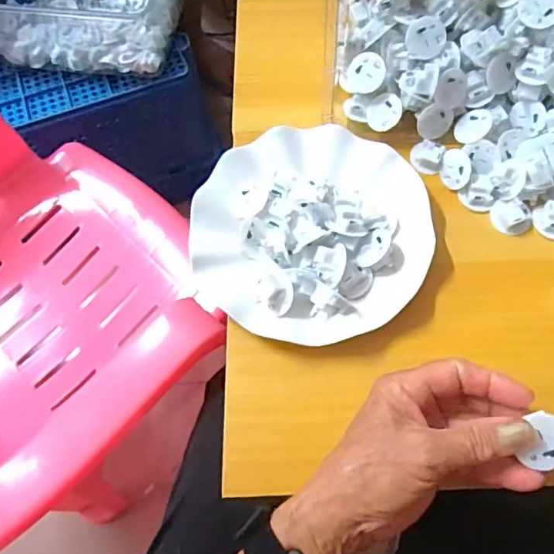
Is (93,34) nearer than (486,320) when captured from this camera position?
No

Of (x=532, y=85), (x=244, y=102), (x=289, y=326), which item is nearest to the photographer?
(x=289, y=326)

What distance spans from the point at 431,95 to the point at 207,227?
0.212m

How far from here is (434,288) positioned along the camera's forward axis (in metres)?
0.393

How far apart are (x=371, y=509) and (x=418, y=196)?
230 millimetres

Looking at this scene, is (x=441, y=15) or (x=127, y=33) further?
(x=127, y=33)

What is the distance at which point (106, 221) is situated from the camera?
2.310 feet

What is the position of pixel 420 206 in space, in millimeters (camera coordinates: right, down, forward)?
(113, -56, 397)

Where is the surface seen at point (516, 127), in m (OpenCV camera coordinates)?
(0.207, -0.129, 0.426)

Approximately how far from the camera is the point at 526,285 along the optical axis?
393 mm

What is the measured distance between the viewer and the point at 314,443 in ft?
1.184

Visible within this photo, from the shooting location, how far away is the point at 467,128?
0.421 m

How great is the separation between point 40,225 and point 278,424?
51.0 centimetres

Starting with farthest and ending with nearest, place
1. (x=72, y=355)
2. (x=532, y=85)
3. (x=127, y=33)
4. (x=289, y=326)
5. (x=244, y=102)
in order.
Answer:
(x=127, y=33) → (x=72, y=355) → (x=244, y=102) → (x=532, y=85) → (x=289, y=326)

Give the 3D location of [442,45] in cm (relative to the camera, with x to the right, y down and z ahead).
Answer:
(13.9, -19.4, 41.1)

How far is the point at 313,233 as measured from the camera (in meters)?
0.374

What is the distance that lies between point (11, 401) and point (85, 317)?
12.5cm

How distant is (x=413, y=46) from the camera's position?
1.359 ft

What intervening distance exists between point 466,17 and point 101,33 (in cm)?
57.5

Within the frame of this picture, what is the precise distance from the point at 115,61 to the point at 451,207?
22.75 inches

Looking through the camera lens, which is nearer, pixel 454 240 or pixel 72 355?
pixel 454 240

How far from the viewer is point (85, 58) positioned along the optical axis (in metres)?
0.768

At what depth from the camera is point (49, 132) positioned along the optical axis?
80.7 centimetres
